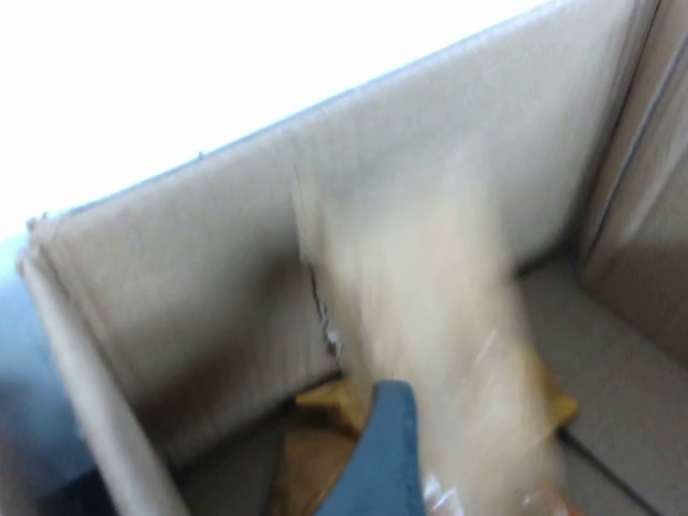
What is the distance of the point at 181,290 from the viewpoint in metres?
0.245

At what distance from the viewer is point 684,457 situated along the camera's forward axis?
337mm

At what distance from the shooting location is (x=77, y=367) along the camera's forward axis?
17.1 centimetres

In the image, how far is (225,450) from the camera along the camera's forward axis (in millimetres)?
361

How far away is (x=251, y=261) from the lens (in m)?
0.259

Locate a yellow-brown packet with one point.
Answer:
(350, 402)

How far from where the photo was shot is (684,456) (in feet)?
1.108

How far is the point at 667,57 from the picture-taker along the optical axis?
0.965ft
